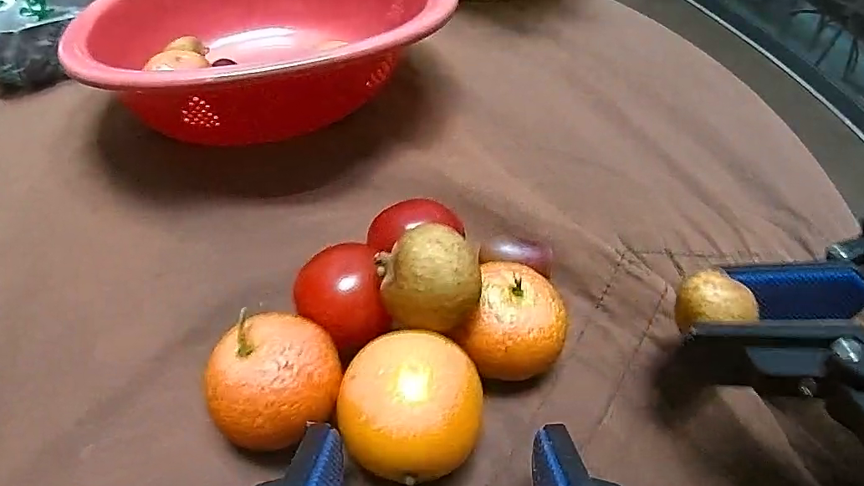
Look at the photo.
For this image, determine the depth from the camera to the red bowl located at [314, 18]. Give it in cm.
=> 28.0 centimetres
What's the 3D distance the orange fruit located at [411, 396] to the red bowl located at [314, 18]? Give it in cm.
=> 26.7 centimetres
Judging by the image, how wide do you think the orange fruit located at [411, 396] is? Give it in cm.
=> 3.5 centimetres
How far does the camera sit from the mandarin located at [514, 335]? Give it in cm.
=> 14.3 centimetres
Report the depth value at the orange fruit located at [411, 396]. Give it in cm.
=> 11.9 centimetres
